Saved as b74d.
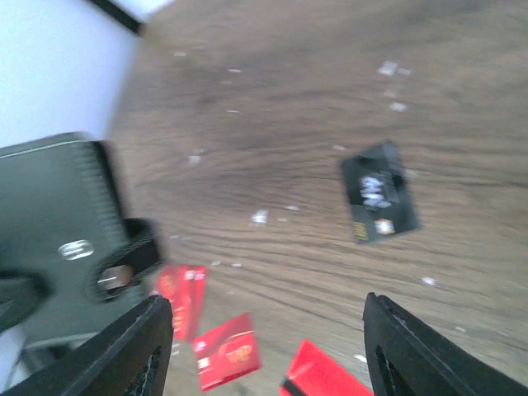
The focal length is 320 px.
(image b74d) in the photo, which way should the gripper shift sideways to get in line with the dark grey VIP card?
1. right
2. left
1
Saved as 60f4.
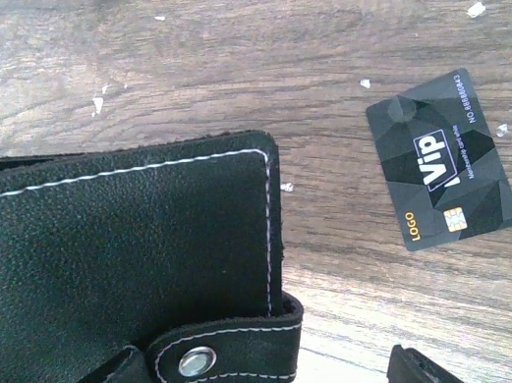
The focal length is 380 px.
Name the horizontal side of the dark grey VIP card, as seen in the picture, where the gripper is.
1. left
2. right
1
